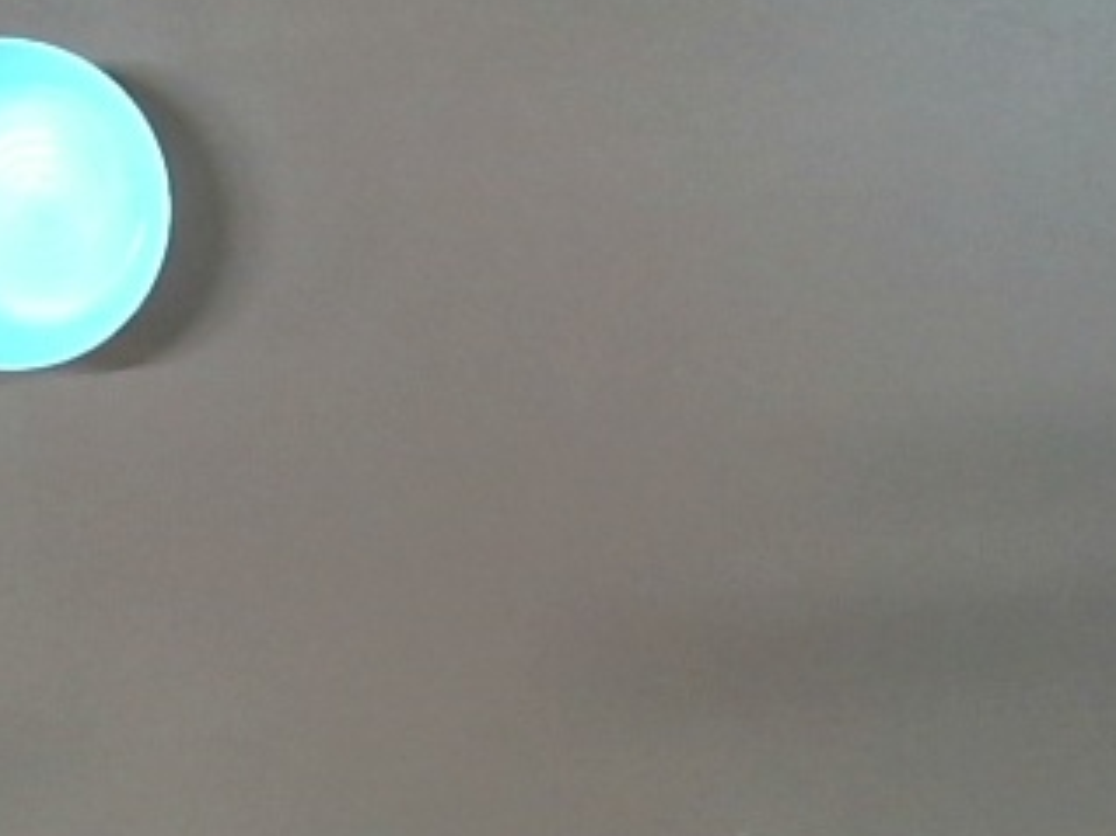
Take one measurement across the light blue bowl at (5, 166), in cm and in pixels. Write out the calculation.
Actual span ≈ 12.1 cm
Edge pixels: (6, 40), (6, 369)
Apparent span = 369 - 40 = 329 px
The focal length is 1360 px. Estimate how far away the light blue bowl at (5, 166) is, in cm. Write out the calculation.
Distance from the camera = focal length * actual span / apparent span = 1360 * 12.1 / 329 = 50.0 cm
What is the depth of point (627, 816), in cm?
55.8
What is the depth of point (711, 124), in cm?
51.9
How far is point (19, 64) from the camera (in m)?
0.495
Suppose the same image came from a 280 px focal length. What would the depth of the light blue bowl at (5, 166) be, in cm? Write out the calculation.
Distance from the camera = focal length * actual span / apparent span = 280 * 12.1 / 329 = 10.3 cm
